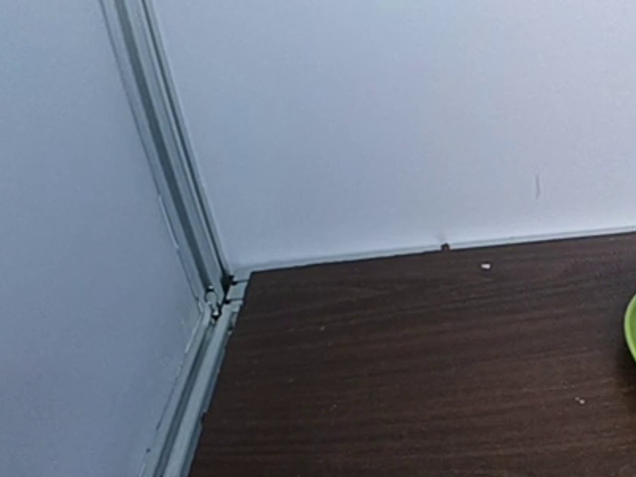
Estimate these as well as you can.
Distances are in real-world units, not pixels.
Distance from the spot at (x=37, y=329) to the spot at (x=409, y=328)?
Approximately 24.5 centimeters.
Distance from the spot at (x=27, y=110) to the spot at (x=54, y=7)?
Approximately 8.5 centimeters.
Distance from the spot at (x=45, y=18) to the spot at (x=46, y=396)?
Approximately 23.0 centimeters.
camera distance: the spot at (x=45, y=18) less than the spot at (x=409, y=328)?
Yes.
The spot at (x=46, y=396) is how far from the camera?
Approximately 25.3 centimeters.
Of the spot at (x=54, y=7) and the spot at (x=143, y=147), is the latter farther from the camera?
Yes.
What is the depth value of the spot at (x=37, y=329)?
Approximately 25.9 centimeters.
